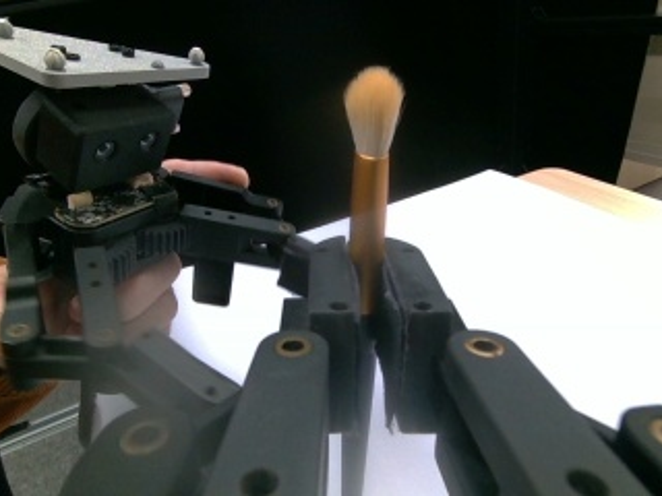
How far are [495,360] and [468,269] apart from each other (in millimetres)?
359

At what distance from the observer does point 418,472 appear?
0.822 feet

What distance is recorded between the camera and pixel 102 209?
0.563ft

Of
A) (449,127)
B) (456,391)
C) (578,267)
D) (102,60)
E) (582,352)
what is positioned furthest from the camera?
(449,127)

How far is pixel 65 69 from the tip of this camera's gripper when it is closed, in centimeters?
12.4

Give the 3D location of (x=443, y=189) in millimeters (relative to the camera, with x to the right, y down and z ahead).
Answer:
(142, -75, 571)

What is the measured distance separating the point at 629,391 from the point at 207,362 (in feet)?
0.957

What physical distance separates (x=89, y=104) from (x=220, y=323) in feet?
0.874

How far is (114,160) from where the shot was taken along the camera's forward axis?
0.175 meters

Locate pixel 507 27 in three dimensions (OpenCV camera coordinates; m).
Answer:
(0.458, -0.572, 1.166)

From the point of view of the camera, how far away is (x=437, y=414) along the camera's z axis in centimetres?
8.0

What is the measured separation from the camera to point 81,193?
0.171 metres

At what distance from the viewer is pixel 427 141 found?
3.814 ft

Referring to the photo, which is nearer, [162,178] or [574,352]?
[162,178]

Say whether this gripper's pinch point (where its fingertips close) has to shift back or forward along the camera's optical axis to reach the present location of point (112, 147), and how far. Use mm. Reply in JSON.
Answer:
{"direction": "forward", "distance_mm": 59}

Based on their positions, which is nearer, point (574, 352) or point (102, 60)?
point (102, 60)

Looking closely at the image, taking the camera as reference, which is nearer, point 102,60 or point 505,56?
point 102,60

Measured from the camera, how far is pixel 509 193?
53.2 cm

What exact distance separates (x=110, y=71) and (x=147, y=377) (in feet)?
0.357

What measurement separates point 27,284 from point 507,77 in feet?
4.236

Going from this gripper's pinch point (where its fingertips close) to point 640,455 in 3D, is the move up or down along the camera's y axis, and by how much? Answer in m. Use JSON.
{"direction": "down", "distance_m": 0.018}

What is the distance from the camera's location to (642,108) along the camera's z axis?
145.1 centimetres

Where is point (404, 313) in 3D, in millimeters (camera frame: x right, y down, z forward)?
(12, 11, 77)

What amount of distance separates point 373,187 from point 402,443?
22.2 cm

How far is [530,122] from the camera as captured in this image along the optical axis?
128.1 cm

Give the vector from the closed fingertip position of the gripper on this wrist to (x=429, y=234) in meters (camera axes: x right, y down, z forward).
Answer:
(0.097, -0.021, 0.365)

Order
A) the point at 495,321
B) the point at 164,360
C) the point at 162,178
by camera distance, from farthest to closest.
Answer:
1. the point at 495,321
2. the point at 162,178
3. the point at 164,360
